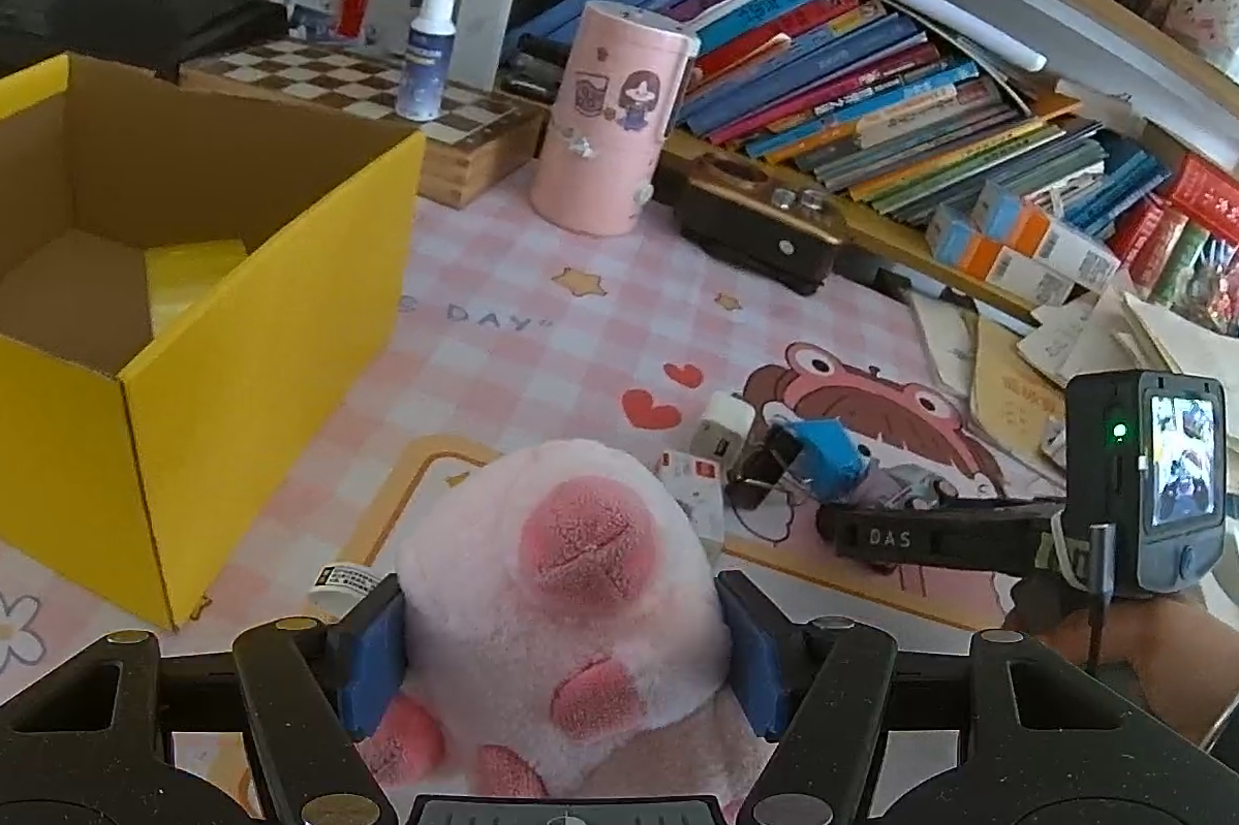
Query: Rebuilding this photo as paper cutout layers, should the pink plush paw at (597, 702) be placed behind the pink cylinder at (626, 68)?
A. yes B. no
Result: B.
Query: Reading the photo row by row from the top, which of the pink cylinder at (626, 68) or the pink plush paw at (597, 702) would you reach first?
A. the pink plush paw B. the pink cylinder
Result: B.
